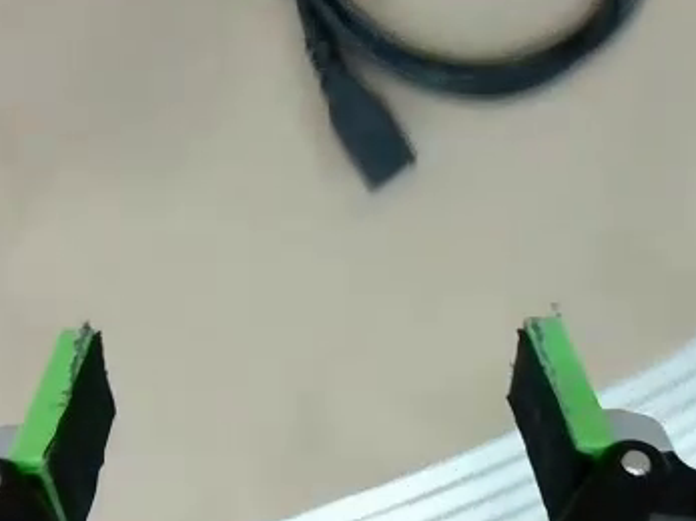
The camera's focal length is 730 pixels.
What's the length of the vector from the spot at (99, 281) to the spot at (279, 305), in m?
0.078 m
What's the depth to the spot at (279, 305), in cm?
31.3 cm
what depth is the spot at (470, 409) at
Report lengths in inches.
13.9 in
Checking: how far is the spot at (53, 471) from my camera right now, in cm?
10.6 cm
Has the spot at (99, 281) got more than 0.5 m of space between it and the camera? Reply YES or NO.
NO
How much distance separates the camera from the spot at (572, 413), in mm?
115 mm
